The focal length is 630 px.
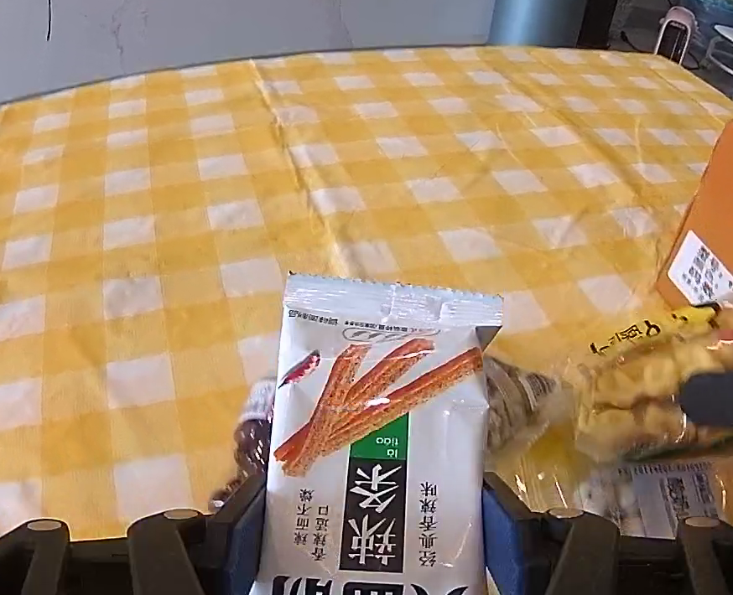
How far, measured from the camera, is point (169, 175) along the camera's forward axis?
14.91 inches

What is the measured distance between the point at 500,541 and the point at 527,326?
0.663 ft

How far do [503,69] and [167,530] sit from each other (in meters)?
0.545

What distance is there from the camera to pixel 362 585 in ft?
0.398

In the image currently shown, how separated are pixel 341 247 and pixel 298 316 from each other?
0.175 meters

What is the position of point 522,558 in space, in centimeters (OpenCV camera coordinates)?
(2.7, 4.5, 9.9)

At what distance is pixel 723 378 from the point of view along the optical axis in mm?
141

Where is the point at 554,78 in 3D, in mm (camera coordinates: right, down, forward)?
(177, -210, 552)

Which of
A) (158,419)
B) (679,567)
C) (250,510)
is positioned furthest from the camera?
(158,419)

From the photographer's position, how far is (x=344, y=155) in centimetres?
40.7

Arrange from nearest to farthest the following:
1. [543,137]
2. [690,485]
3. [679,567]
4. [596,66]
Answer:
[679,567], [690,485], [543,137], [596,66]

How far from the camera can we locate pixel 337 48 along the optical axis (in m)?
1.533

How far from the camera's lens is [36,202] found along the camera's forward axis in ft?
1.156

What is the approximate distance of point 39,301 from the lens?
11.47 inches

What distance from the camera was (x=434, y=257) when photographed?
33.8 centimetres

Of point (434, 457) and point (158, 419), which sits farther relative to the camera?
point (158, 419)

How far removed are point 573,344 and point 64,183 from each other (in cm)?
32.0

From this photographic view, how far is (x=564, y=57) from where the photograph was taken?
0.600 m

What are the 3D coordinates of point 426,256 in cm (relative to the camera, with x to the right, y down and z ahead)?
(3.2, -2.3, 33.9)

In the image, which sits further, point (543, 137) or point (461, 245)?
point (543, 137)

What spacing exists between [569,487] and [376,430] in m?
0.132

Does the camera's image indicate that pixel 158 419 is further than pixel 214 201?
No

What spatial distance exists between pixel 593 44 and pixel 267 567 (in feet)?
6.713
